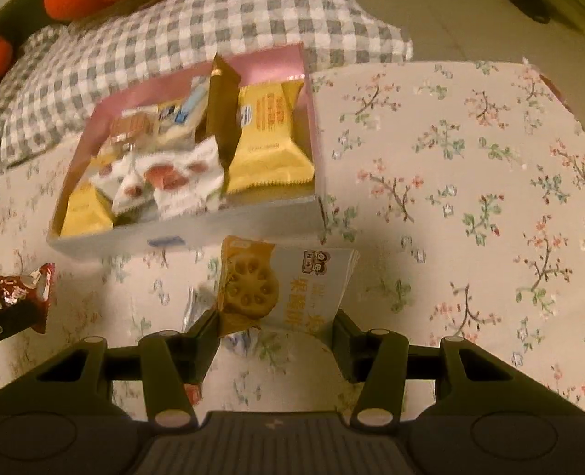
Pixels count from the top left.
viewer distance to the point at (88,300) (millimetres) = 274
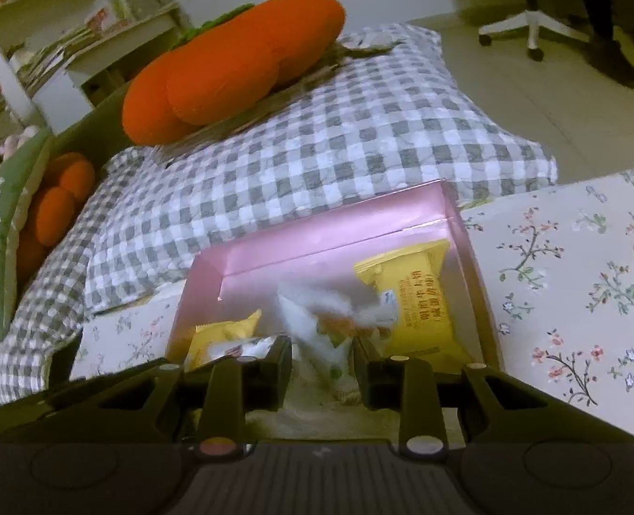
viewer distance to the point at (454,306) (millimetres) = 244
